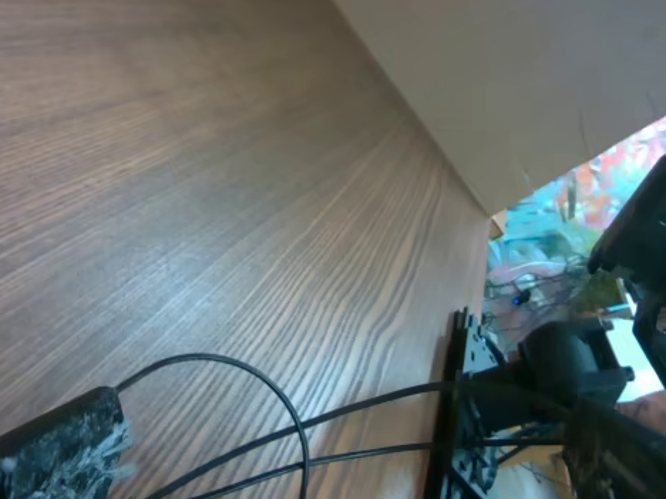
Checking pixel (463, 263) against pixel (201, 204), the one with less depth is pixel (201, 204).
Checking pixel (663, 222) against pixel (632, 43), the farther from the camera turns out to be pixel (632, 43).
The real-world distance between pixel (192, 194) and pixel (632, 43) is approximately seventy-three centimetres.
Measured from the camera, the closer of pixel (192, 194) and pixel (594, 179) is pixel (192, 194).
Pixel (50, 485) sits eight centimetres from the camera.
